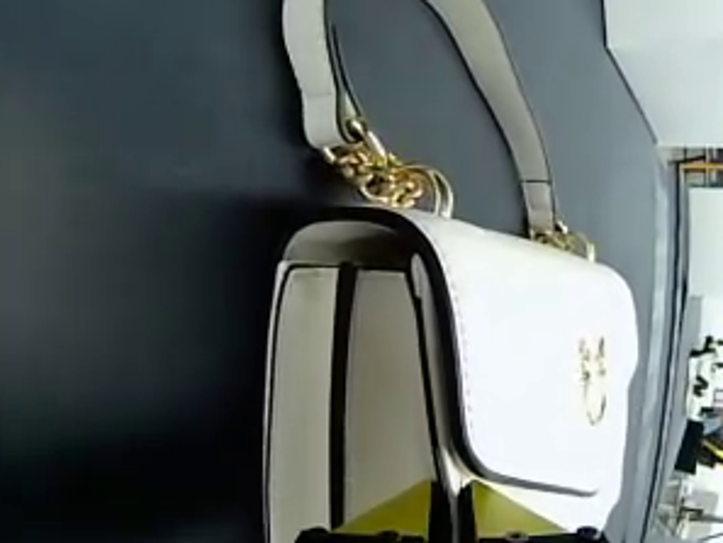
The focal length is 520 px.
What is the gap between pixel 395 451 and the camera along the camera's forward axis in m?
0.12

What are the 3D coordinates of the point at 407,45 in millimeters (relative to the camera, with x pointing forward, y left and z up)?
(185, -15, 87)

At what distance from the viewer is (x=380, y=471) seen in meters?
0.12

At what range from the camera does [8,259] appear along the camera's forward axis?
8.5 centimetres

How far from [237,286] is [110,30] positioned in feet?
0.23

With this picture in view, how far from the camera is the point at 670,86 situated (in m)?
0.45

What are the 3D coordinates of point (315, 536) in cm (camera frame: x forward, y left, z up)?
(8.4, 1.0, -4.7)

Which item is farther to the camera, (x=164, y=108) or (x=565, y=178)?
(x=565, y=178)

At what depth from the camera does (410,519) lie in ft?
0.30

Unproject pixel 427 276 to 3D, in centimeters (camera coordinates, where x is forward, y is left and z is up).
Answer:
(11.0, -1.4, -0.1)

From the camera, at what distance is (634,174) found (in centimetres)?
54.2

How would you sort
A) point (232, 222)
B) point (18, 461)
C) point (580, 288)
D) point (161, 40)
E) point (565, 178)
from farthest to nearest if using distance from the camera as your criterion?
point (565, 178) > point (580, 288) > point (232, 222) > point (161, 40) > point (18, 461)

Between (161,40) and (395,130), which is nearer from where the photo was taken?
(161,40)

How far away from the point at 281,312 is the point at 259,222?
0.03 metres

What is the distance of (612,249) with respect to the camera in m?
0.45

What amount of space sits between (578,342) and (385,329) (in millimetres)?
70

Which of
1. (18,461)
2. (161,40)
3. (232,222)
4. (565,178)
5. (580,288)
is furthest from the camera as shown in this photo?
(565,178)

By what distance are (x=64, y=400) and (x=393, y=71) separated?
14.9cm

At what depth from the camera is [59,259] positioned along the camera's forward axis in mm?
94

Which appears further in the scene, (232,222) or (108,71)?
(232,222)

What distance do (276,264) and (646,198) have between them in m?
0.62

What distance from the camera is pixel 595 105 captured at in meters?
0.40

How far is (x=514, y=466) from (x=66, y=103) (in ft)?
0.44
